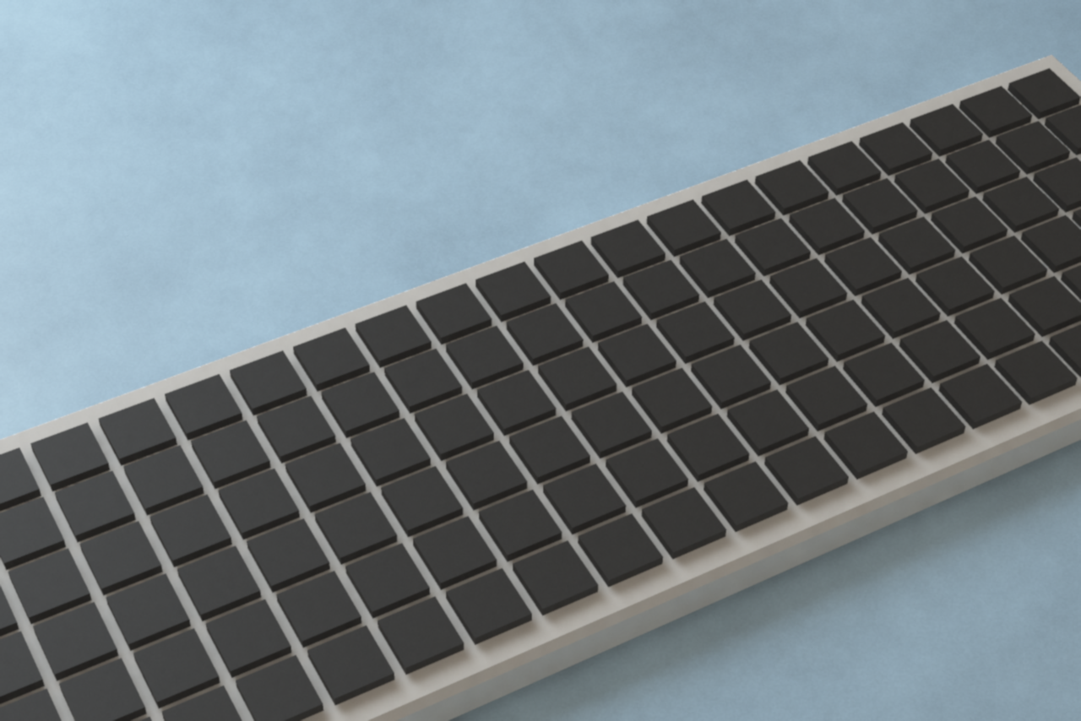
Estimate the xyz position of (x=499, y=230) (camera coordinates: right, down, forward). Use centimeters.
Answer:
(-1.3, -4.0, 64.0)

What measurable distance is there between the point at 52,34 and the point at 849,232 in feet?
0.908

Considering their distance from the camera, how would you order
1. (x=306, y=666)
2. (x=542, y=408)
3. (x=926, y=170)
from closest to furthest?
(x=306, y=666), (x=542, y=408), (x=926, y=170)

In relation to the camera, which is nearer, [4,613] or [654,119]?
[4,613]

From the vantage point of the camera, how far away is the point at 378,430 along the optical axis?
1.847 feet

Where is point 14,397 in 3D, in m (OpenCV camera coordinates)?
(-0.148, 0.010, 0.592)

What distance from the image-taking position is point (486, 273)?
608 mm

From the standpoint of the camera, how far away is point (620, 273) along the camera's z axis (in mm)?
606

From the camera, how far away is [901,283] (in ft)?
1.980

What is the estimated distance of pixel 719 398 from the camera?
0.572m

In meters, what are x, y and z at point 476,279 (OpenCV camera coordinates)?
(-0.018, -0.023, 0.602)

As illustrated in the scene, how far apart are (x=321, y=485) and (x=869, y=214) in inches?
7.39

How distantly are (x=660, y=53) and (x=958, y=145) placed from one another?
110 mm

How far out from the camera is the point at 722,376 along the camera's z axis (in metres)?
0.578

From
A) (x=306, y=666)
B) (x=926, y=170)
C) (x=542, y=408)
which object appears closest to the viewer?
(x=306, y=666)

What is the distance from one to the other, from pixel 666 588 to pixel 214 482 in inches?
4.79

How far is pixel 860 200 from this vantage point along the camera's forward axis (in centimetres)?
62.7

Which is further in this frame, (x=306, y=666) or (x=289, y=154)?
(x=289, y=154)

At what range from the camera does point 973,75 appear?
2.275 ft

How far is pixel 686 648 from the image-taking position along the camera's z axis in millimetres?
537

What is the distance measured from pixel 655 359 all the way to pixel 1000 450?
9.7cm

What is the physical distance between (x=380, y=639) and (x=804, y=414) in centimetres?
13.5
